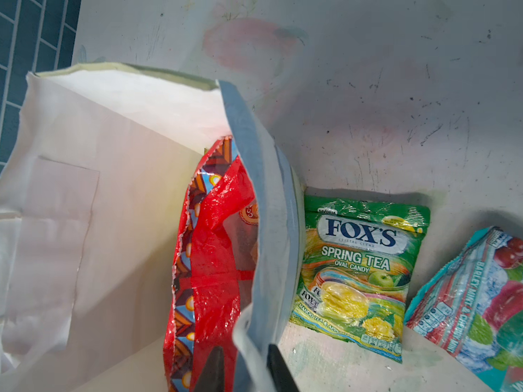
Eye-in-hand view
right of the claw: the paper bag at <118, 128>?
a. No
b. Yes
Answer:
a
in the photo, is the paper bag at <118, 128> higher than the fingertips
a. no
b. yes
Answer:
b
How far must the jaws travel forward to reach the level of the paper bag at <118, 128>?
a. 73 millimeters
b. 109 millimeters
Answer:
b
